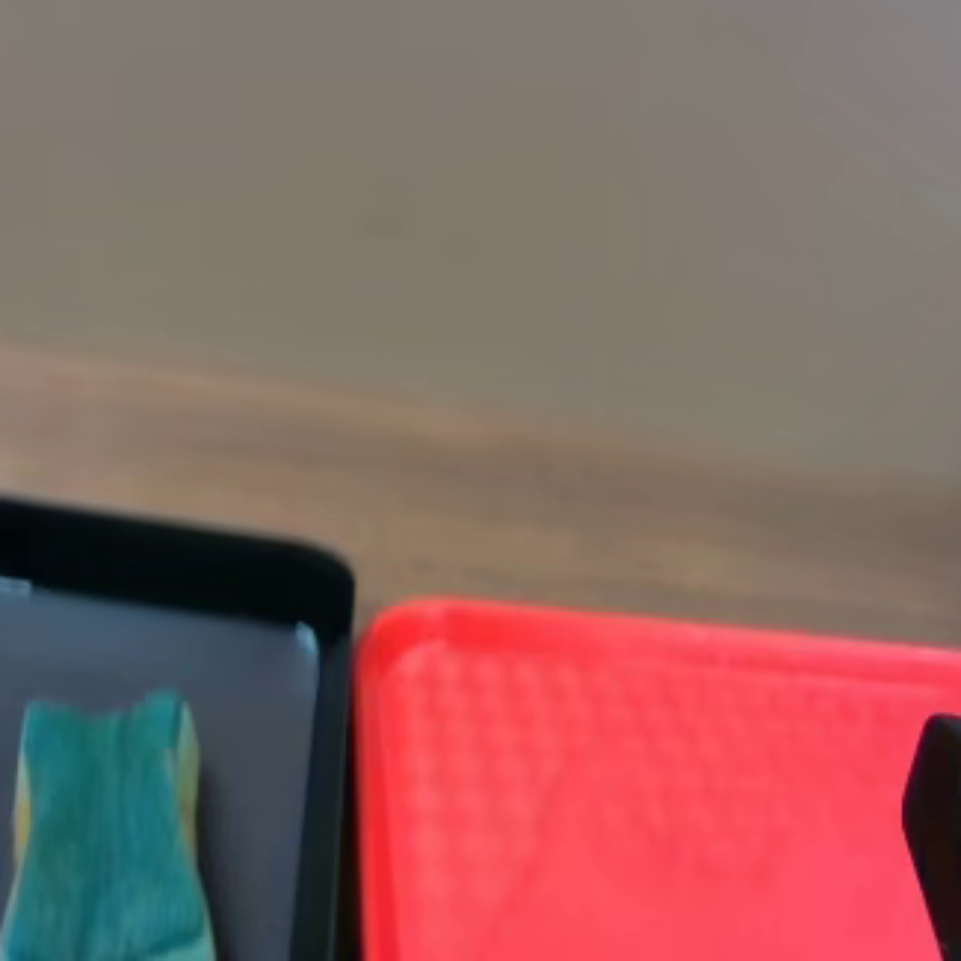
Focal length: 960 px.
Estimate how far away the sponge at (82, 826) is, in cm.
26.0
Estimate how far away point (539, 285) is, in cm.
60.8
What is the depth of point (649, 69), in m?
0.55
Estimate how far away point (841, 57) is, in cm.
56.1
